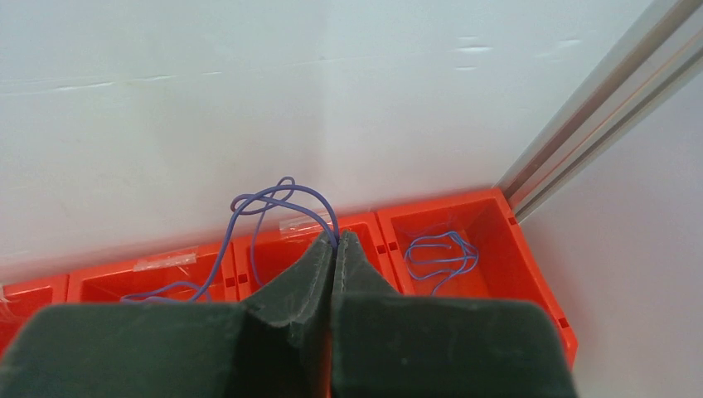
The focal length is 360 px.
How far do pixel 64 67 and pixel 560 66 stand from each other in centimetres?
24.9

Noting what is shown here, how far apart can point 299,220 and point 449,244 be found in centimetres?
16.7

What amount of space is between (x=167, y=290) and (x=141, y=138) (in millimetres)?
161

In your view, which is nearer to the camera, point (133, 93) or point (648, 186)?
point (133, 93)

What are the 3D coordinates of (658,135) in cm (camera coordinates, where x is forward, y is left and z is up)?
(20.6, -18.2, 3.6)

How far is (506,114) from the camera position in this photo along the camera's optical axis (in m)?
0.236

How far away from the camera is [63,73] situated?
0.146 metres

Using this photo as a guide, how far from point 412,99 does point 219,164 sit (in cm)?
12.2

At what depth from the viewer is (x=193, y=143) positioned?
0.197 metres

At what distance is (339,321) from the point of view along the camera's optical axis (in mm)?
32

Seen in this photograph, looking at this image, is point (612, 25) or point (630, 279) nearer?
point (612, 25)

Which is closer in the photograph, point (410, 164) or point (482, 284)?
point (410, 164)

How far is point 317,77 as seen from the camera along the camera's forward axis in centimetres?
17.6

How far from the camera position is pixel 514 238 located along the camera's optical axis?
30.4cm

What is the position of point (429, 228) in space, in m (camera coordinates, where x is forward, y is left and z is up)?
(0.349, -0.080, -0.031)

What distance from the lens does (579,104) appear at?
23.2cm

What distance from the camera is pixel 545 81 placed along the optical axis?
0.214 m

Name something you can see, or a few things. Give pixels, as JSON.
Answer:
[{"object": "blue-purple cable", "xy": [274, 203]}]
